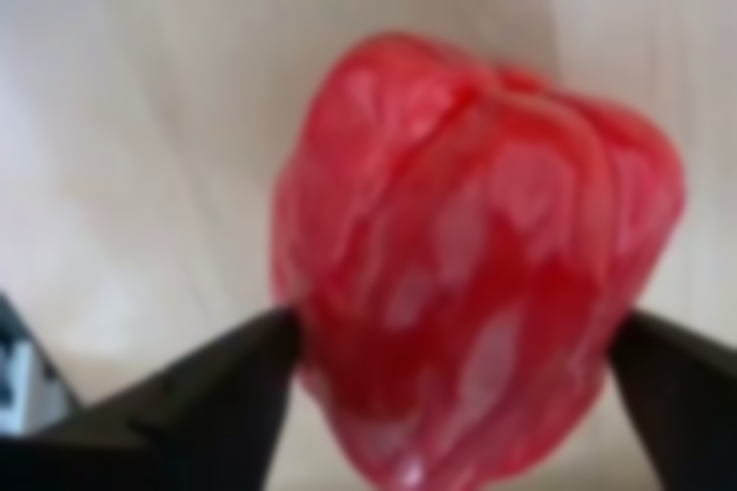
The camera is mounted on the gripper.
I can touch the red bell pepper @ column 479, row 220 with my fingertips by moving 0.001 m right, 0.031 m up and 0.022 m back.
